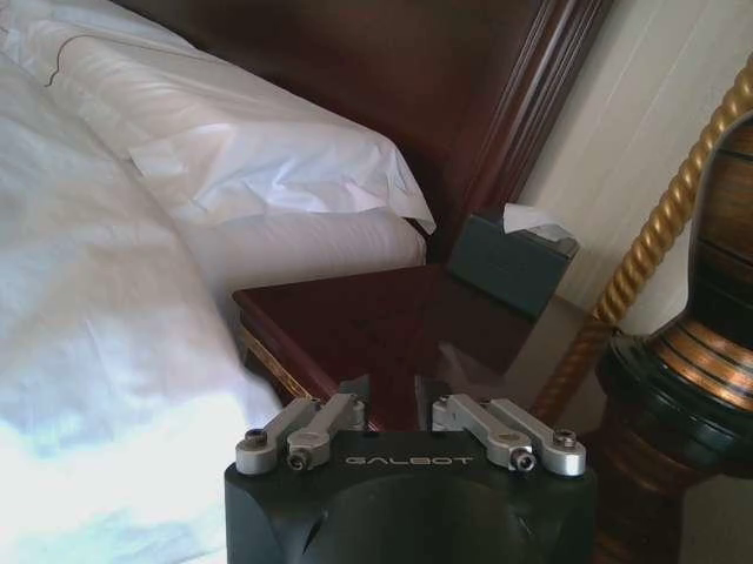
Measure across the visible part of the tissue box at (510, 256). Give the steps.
Real size ≈ 12.1 cm
Endpoints: (462, 232), (559, 281)
Size in pixels = sqrt((559 - 462)^2 + (281 - 232)^2) = 109 px
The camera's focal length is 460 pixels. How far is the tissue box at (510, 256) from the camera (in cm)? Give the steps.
Distance = focal length * real size / size in pixels = 460 * 12.1 / 109 = 51.1 cm
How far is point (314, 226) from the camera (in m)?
0.610
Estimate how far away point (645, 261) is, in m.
0.662
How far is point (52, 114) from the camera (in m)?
0.626
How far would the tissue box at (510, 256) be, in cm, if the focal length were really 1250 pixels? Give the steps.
Distance = focal length * real size / size in pixels = 1250 * 12.1 / 109 = 138.8 cm
